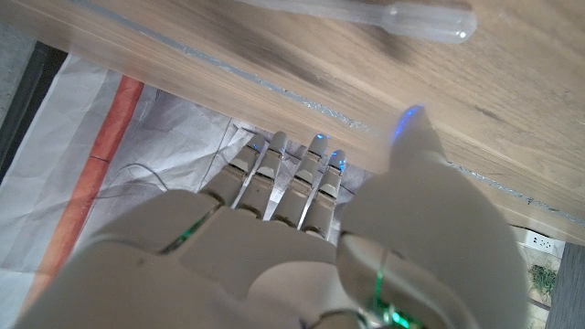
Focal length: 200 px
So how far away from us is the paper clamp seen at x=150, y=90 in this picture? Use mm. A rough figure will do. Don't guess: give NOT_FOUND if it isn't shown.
NOT_FOUND
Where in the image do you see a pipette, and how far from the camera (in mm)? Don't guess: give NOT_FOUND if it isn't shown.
x=366, y=14, 113mm
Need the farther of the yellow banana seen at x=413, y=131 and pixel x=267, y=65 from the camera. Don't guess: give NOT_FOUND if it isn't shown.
NOT_FOUND
